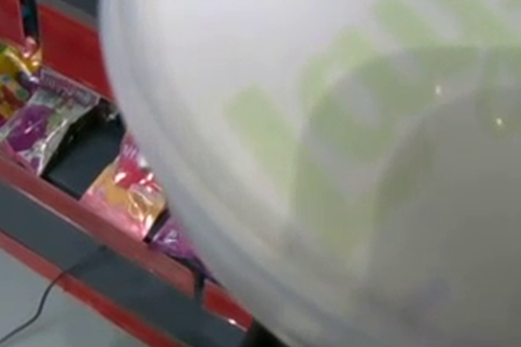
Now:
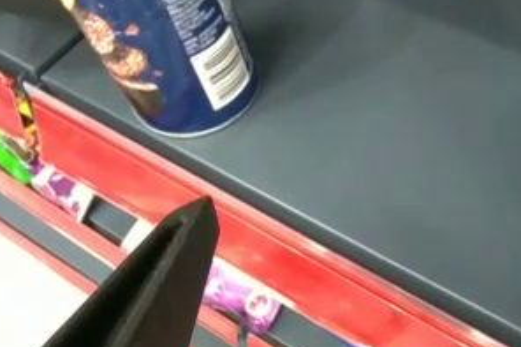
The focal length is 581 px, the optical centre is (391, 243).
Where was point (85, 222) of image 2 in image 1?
[45, 179]
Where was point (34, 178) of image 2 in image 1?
out of view
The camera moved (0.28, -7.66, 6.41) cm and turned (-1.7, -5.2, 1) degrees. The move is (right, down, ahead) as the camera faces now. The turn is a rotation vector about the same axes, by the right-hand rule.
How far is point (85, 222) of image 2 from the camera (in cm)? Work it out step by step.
Same point in image 1: (45, 179)
Lens distortion: small
With the camera's turn undone = (45, 179) rotated by (1.7, 5.2, -1) degrees = (111, 170)
Parallax in y = 170 - 222 = -52 px
Pixels from centre = 170 - 243 = -73 px
Depth = (focal length × move down - pixels from centre × move ahead) / parallax = (581 × (-7.66) - (-73) × 6.41) / (-52) = (-4450.46 - (-467.93)) / (-52) = -3982.53 / (-52) = 76.6 cm
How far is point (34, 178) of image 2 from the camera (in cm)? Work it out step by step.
Same point in image 1: out of view, so can't triangulate
Estimated depth ≈ 77.7 cm
